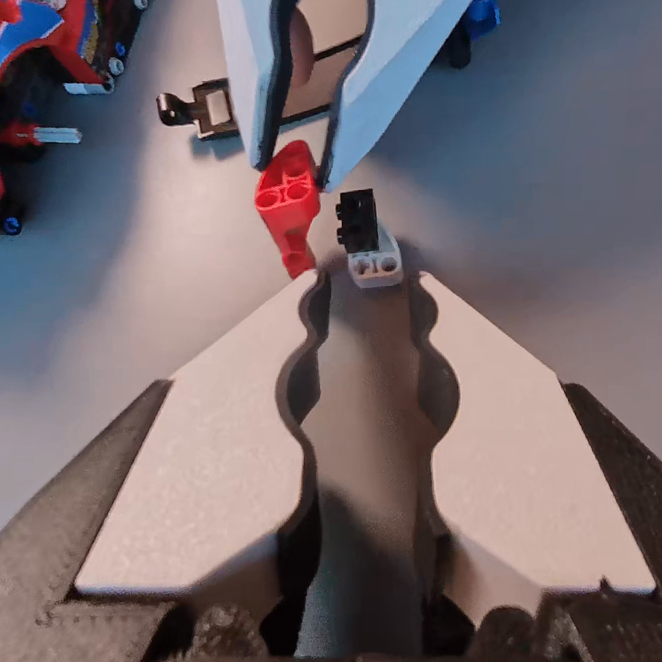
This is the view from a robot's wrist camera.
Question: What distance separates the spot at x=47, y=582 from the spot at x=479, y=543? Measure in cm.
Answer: 5.1

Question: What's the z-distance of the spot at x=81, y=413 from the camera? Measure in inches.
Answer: 6.8

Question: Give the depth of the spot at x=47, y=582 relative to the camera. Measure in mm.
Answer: 67

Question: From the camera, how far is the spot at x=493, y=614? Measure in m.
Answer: 0.059

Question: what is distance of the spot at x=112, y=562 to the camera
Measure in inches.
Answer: 2.7

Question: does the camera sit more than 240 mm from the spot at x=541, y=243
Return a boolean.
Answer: false

